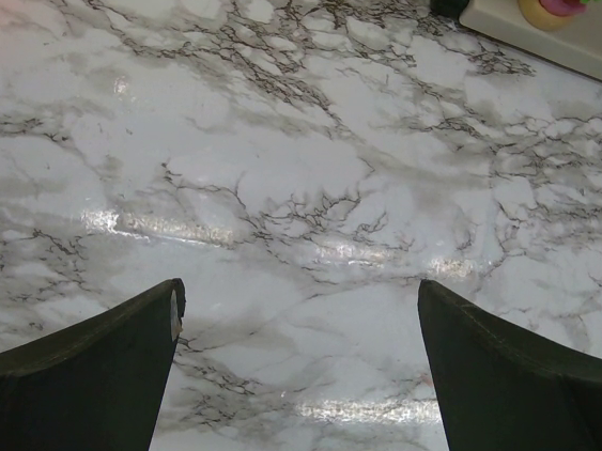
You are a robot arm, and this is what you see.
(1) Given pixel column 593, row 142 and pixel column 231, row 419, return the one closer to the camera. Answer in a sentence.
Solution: That's pixel column 231, row 419.
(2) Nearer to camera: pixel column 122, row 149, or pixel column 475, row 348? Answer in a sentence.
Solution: That's pixel column 475, row 348.
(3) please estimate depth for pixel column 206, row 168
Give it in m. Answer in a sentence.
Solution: It's about 0.308 m away.
